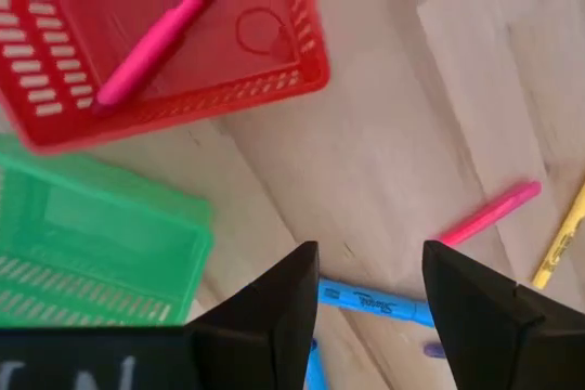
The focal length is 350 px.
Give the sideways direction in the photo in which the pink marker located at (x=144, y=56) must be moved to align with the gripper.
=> right
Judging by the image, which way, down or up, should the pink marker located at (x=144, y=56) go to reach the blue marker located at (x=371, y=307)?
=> down
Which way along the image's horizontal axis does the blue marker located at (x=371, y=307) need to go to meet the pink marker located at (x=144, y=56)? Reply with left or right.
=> left
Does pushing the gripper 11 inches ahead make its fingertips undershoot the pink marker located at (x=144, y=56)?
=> no
